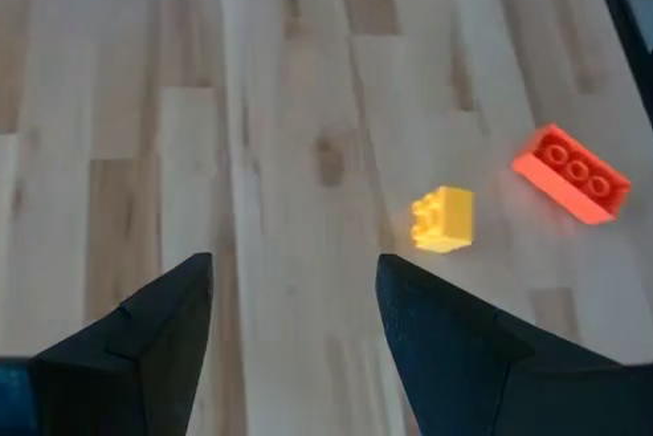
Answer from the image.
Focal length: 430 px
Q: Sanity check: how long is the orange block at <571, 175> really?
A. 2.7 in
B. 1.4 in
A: A. 2.7 in
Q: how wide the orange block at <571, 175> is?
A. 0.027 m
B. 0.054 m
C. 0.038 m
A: C. 0.038 m
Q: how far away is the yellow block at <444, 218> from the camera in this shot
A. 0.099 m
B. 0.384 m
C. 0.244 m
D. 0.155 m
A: C. 0.244 m
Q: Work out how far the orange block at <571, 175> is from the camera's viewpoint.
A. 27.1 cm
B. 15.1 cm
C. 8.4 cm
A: A. 27.1 cm
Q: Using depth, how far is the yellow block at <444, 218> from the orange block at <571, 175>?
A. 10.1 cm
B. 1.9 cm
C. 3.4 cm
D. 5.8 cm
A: A. 10.1 cm
